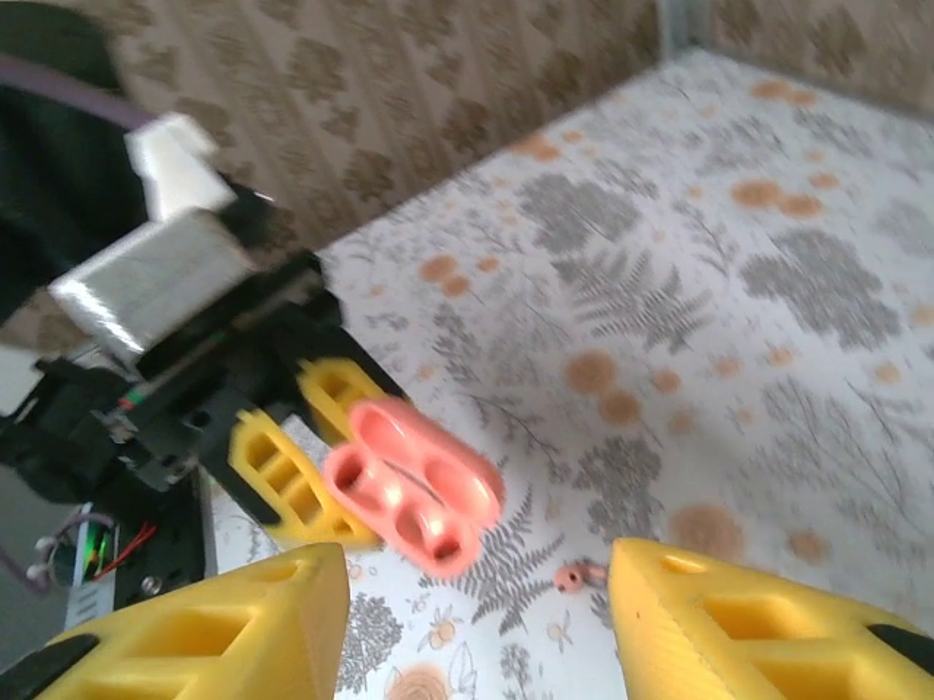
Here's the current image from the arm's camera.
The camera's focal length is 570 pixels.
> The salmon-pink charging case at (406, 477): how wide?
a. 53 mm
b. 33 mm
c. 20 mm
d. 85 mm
a. 53 mm
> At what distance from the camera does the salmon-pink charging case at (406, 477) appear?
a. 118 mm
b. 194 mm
b. 194 mm
